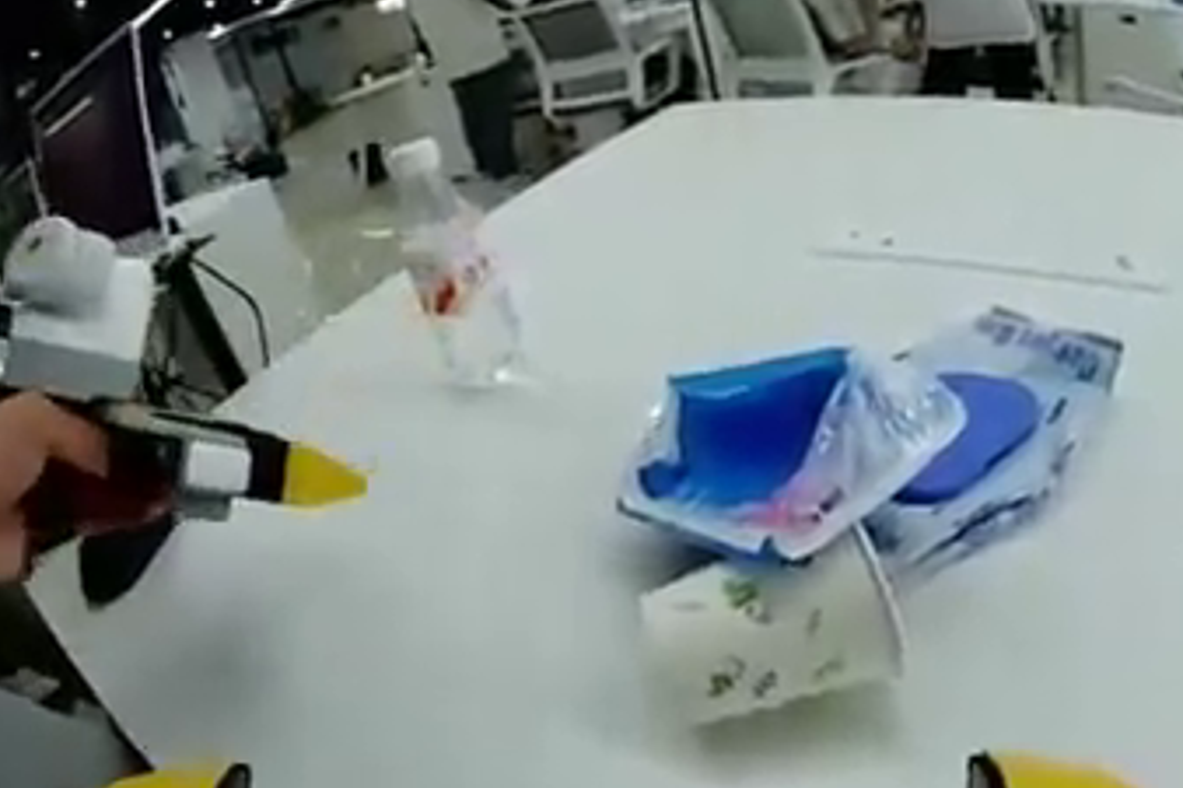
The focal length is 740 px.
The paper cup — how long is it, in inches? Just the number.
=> 3.2
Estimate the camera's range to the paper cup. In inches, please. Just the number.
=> 9.2
